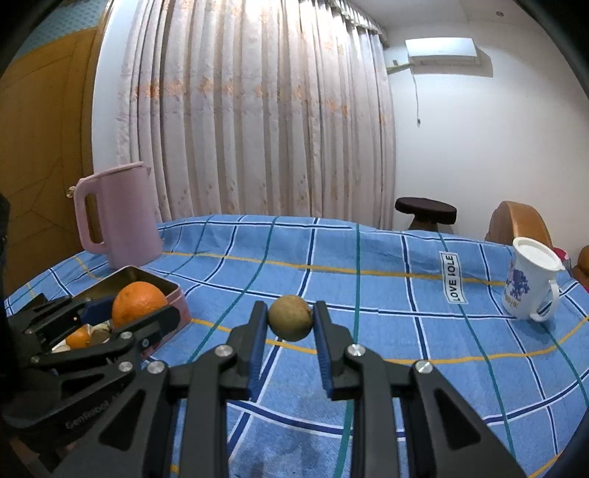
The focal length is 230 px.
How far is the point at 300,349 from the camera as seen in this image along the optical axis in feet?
0.684

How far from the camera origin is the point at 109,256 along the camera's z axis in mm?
374

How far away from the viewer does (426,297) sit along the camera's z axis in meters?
0.268

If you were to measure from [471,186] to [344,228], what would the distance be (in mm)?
2303

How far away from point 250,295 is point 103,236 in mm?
357

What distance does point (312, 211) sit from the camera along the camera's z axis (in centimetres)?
157.1

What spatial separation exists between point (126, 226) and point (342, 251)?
41.7 cm

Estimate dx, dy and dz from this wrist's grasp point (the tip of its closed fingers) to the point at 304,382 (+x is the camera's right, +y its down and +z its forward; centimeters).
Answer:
(1.3, 7.7, 4.1)

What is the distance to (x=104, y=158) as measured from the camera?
2.359 feet

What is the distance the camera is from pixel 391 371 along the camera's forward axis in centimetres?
6.9

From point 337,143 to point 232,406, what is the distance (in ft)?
5.847

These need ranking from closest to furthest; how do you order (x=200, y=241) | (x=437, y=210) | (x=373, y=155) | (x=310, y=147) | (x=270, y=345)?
(x=270, y=345) < (x=200, y=241) < (x=310, y=147) < (x=437, y=210) < (x=373, y=155)

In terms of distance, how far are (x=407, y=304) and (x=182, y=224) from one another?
1.592 ft

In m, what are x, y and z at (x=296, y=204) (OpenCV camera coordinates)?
(0.055, -0.307, 1.454)

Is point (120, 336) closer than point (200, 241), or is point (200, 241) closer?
point (120, 336)

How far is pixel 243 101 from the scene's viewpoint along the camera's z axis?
3.493 feet

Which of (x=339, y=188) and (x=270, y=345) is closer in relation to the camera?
(x=270, y=345)

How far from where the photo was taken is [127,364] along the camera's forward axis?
0.071 meters

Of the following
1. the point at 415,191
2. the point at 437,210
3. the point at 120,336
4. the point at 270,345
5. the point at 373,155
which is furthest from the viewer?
the point at 415,191

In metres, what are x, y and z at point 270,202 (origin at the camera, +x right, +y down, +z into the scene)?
(-0.111, -0.310, 1.378)

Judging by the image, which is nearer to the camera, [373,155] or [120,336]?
[120,336]

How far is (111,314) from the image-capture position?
12.9 cm

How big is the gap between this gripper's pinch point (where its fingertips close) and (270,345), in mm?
105

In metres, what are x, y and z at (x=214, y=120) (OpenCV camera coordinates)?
(-0.372, -0.664, 0.954)

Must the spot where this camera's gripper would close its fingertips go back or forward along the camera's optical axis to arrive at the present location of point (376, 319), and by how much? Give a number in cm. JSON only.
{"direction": "forward", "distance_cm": 11.1}

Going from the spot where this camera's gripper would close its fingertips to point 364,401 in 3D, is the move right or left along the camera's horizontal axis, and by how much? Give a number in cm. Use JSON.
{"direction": "right", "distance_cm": 2.1}

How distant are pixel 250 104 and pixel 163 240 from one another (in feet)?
3.308
